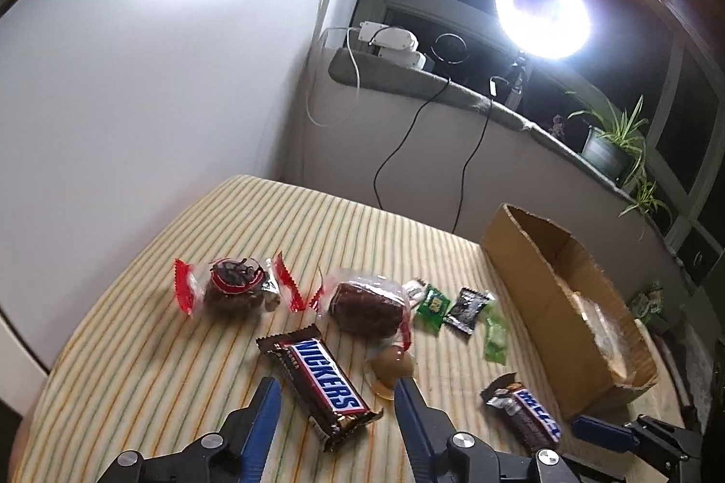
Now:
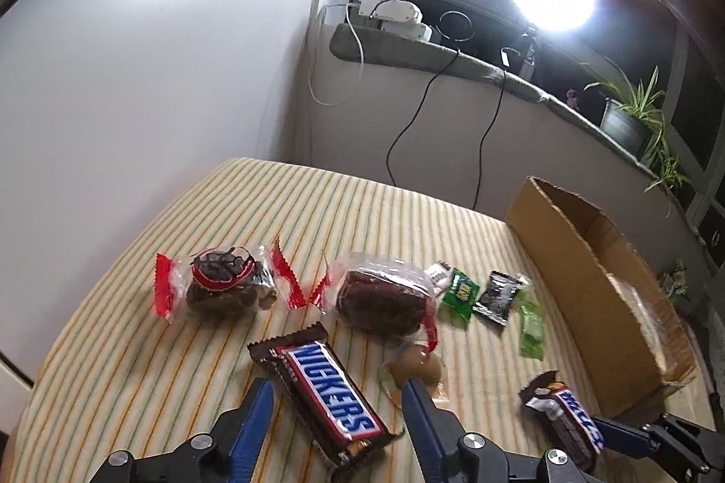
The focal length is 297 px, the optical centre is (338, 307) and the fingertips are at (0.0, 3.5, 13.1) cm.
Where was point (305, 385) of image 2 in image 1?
[305, 371]
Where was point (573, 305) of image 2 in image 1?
[537, 319]
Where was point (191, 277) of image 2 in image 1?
[208, 281]
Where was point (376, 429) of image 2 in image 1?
[361, 407]
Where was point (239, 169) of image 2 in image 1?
[242, 187]
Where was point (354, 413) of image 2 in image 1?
[343, 394]
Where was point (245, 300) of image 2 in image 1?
[254, 303]
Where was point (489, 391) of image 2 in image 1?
[455, 387]
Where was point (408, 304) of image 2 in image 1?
[387, 312]
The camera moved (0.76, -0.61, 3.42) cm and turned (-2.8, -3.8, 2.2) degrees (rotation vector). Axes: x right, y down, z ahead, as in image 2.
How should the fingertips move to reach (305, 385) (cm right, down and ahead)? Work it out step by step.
Match in image 1: (305, 371)
Lens distortion: small
Corrected for the turn = (305, 371) rotated by (2.8, 3.8, -2.2) degrees = (327, 357)
Shift in y = 357 - 385 = -28 px
Pixels from centre = 357 - 307 = 50 px
Depth = (focal length · move down - pixels from centre · move ahead) / shift = (297 · (-0.61) - 50 · 3.42) / (-28) = (-181.17 - 171) / (-28) = -352.17 / (-28) = 12.6 cm
Right of the camera = (x - centre x) · depth / focal length = (305 - 338) · 12.6 / 297 = -1.4 cm
Down from the camera = (y - centre y) · depth / focal length = (385 - 307) · 12.6 / 297 = 3.3 cm
Offset = (right, down, depth) - fingertips = (-1.4, 3.3, 12.6) - (0.0, 3.5, 13.1) = (-1.4, -0.2, -0.5) cm
Would closing now pinch that exact spot? yes
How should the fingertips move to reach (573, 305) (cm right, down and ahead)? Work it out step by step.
Match in image 1: (537, 319)
Lens distortion: too large to triangulate
Depth ≈ 19.6 cm
Right of the camera ≈ 20.2 cm
Down from the camera ≈ -0.1 cm
Offset = (right, down, depth) - fingertips = (20.2, -0.1, 19.6) - (0.0, 3.5, 13.1) = (20.2, -3.6, 6.5) cm
Would closing now pinch that exact spot? no
